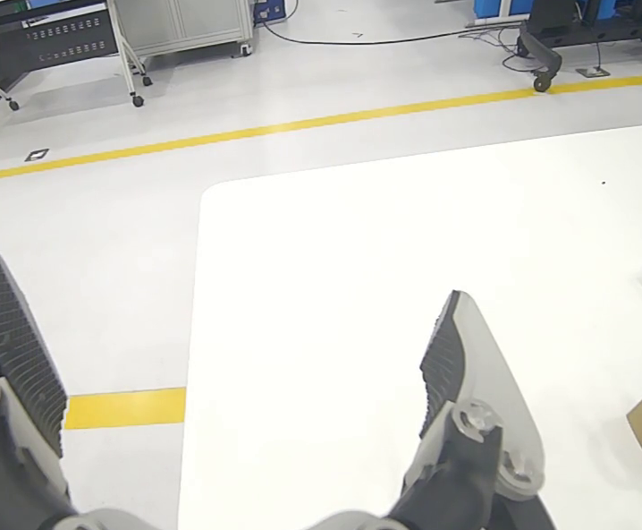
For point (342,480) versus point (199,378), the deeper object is point (199,378).
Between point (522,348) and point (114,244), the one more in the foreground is point (522,348).
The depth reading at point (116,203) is 179.2 cm.
